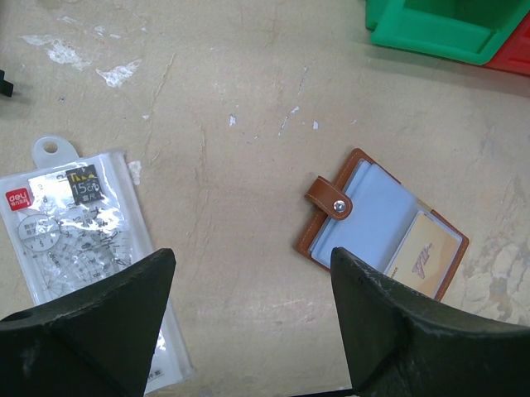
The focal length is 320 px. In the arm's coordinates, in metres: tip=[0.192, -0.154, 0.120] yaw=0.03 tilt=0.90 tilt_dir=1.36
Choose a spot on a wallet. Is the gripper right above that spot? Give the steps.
Wallet: pixel (367, 214)
Going straight down, the gripper lands at: (217, 237)
Gap right in the image: about 0.125 m
Gap up in the image: about 0.018 m
Image right, in the arm's axes = (cos(yaw), sin(yaw)) = (cos(0.03), sin(0.03)) = (1.000, 0.030)
Image up, in the arm's axes = (-sin(yaw), cos(yaw)) = (-0.030, 1.000)
Move = gap right * image right + gap up * image up = 0.125 * (1.000, 0.030) + 0.018 * (-0.030, 1.000) = (0.124, 0.022) m
Target = tip + move = (0.192, -0.154) + (0.124, 0.022) = (0.316, -0.132) m
Length of the move = sqrt(0.124^2 + 0.022^2) = 0.126 m
Lined up (within 0.02 m)? 0.126 >= 0.02, so no
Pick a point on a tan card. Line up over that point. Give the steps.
Tan card: pixel (422, 260)
Going straight down, the gripper lands at: (217, 237)
Gap right in the image: about 0.187 m
Gap up in the image: about -0.026 m
Image right, in the arm's axes = (cos(yaw), sin(yaw)) = (cos(0.03), sin(0.03)) = (1.000, 0.030)
Image up, in the arm's axes = (-sin(yaw), cos(yaw)) = (-0.030, 1.000)
Move = gap right * image right + gap up * image up = 0.187 * (1.000, 0.030) + (-0.026) * (-0.030, 1.000) = (0.188, -0.020) m
Target = tip + move = (0.192, -0.154) + (0.188, -0.020) = (0.380, -0.174) m
Length of the move = sqrt(0.188^2 + (-0.020)^2) = 0.189 m
Lined up before the move (within 0.02 m)? 0.189 >= 0.02, so no
